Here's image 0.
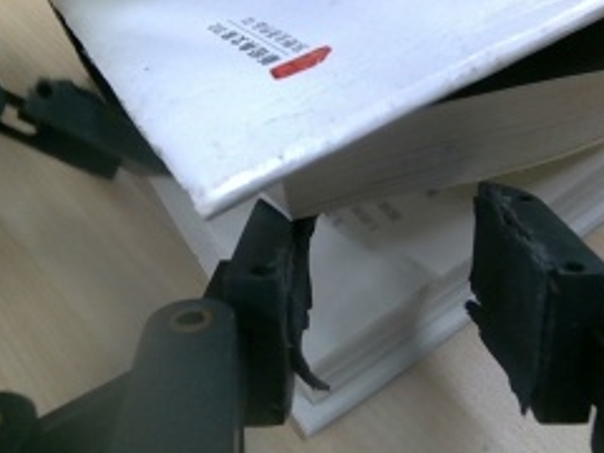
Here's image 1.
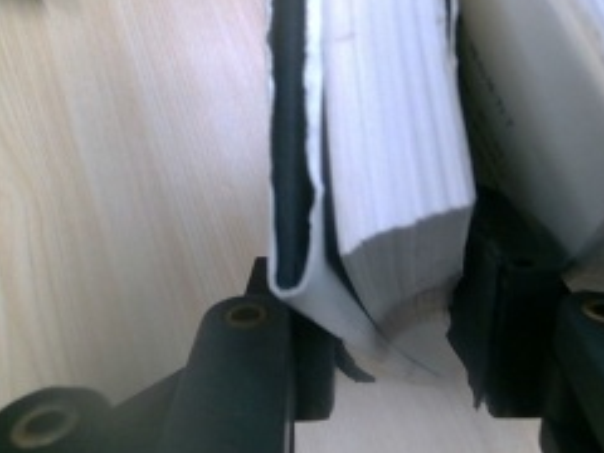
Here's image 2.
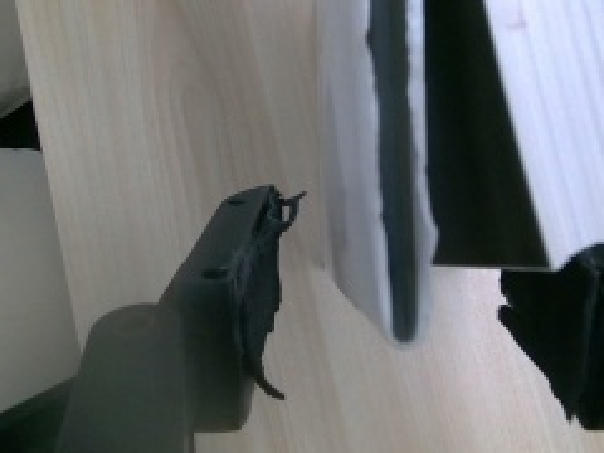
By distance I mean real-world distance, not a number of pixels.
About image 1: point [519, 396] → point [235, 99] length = 21.3 cm
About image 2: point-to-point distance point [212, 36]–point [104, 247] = 11.4 cm
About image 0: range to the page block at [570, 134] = 10.3 cm
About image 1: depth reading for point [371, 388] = 23.4 cm
